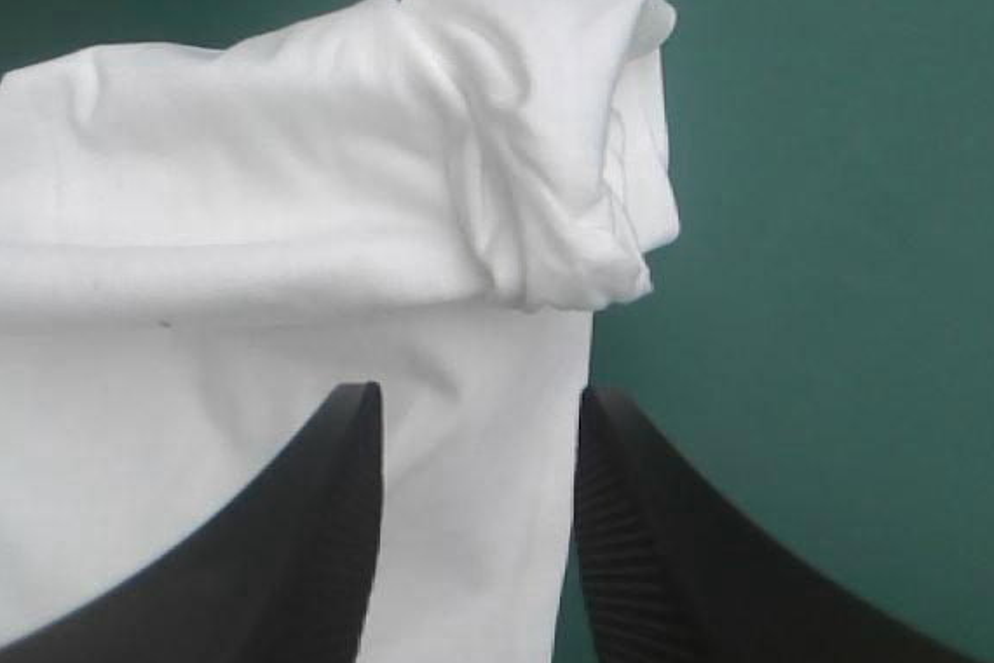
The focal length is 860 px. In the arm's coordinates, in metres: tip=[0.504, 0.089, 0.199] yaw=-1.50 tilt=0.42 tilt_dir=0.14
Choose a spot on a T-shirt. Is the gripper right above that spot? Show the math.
T-shirt: pixel (541, 140)
Spot straight below the gripper: (484, 371)
Gap right in the image ≈ 0.010 m
Gap up in the image ≈ 0.048 m
Image right, in the arm's axes = (cos(yaw), sin(yaw)) = (cos(-1.50), sin(-1.50)) = (0.071, -0.997)
Image up, in the arm's axes = (-sin(yaw), cos(yaw)) = (0.997, 0.071)
Move = gap right × image right + gap up × image up = 0.010 × (0.071, -0.997) + 0.048 × (0.997, 0.071) = (0.049, -0.007) m
Goal = tip + move = (0.504, 0.089) + (0.049, -0.007) = (0.553, 0.082) m
Length of the move = √(0.049² + (-0.007)²) = 0.049 m
Lined up (within 0.02 m)? 0.049 ≥ 0.02, so no
